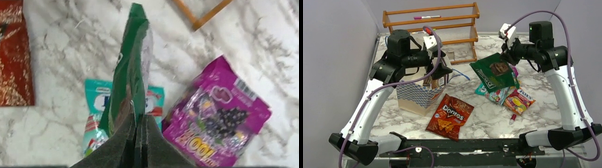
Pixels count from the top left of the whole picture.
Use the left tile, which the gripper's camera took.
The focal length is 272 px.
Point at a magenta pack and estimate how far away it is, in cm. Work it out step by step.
Position in the image: (219, 113)
Opposite edges: (185, 91), (249, 144)
Apparent size = √((249 − 185)² + (144 − 91)²) = 83 px
True size ≈ 13.4 cm
Distance from the camera = focal length × true size ÷ apparent size = 272 × 13.4 ÷ 83 = 43.9 cm
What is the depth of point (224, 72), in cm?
45.4
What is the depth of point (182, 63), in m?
0.501
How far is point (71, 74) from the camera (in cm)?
46.0
